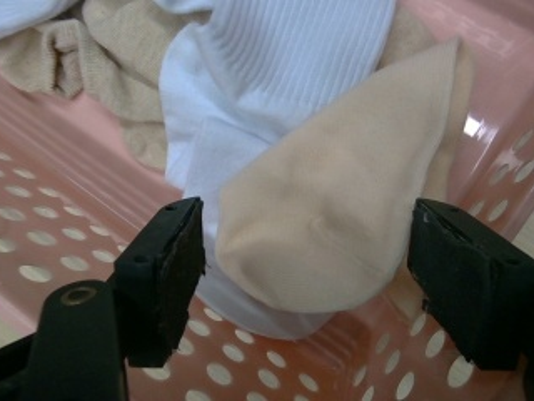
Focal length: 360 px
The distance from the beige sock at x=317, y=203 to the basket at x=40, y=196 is 11.3 cm.
